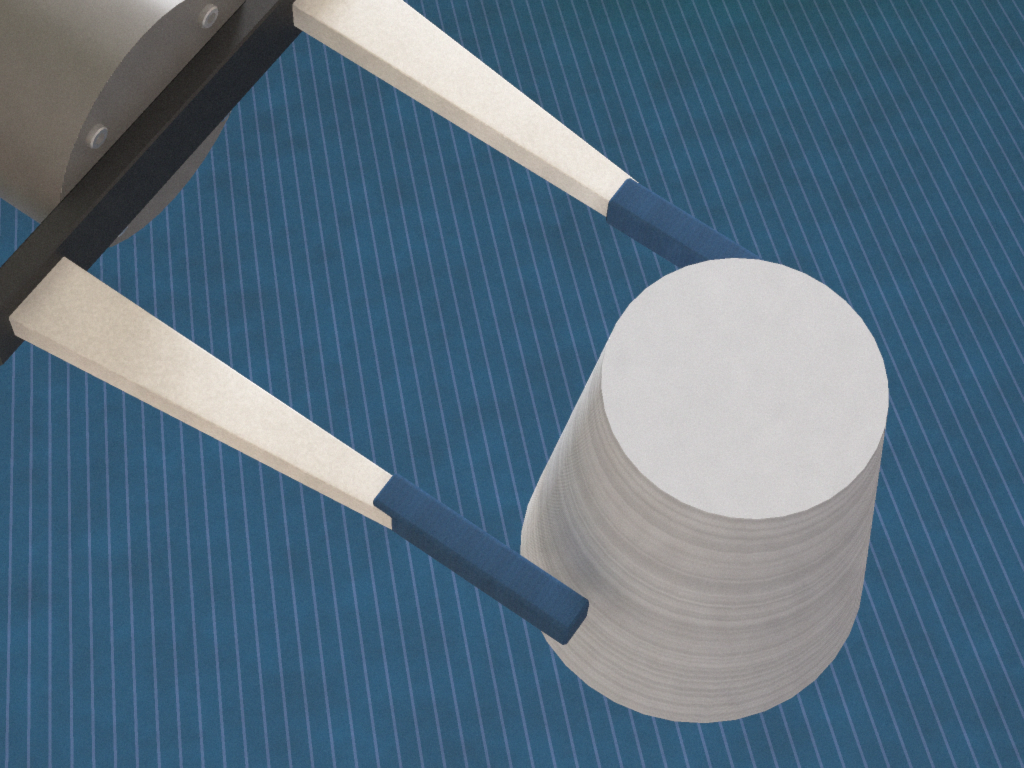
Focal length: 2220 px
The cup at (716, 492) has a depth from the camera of 0.37 m.
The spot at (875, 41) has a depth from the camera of 2.46 m.
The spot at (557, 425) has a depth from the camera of 2.01 m.
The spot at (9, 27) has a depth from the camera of 0.42 m.
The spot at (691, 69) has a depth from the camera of 2.43 m.
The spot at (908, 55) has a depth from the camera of 2.44 m.
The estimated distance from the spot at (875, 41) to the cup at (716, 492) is 2.16 m.
